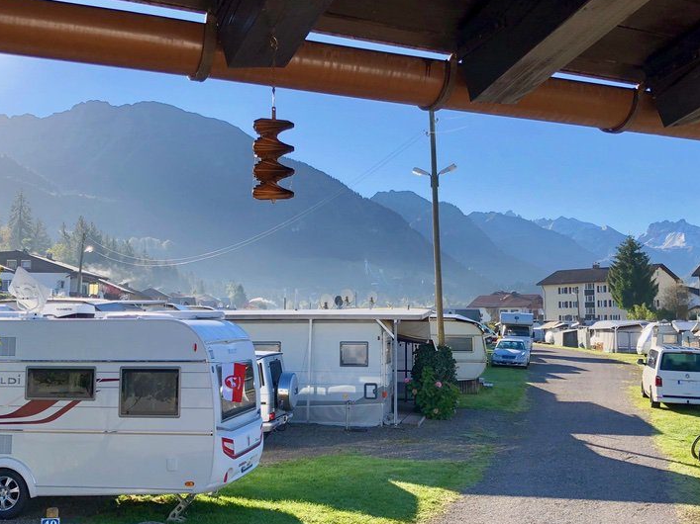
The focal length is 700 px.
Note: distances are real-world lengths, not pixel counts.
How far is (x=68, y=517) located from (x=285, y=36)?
8638mm

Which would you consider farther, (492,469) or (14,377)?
(492,469)

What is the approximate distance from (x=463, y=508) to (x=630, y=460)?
16.8 feet

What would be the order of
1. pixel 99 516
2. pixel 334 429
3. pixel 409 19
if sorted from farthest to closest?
pixel 334 429 > pixel 99 516 > pixel 409 19

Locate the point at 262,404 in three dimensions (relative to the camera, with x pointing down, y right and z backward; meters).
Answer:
(3.16, -1.92, -15.56)

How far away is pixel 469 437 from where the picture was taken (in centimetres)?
1621

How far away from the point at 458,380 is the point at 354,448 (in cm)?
1157

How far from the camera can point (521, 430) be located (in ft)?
56.5

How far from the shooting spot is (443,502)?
10.2 metres

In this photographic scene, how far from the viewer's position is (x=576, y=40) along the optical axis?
319 centimetres

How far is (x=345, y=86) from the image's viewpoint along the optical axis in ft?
11.8

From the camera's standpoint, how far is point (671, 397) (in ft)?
66.6

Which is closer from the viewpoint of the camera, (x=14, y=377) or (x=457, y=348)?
(x=14, y=377)

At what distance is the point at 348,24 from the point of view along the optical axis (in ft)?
12.1

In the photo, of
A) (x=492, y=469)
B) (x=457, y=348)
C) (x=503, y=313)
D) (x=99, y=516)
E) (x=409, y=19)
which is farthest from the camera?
(x=503, y=313)

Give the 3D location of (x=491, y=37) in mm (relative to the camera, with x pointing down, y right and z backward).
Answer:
(-1161, 730, -3589)

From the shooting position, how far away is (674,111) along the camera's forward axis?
4175 mm

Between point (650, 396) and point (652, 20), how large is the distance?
65.9 ft

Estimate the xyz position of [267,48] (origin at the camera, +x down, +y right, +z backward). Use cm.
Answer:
(-97, -37, -318)

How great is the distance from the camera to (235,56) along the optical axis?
10.6 ft

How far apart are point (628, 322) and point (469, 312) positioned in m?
11.5

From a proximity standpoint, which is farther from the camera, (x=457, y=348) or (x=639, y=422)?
(x=457, y=348)

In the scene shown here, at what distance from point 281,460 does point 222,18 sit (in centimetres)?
1143
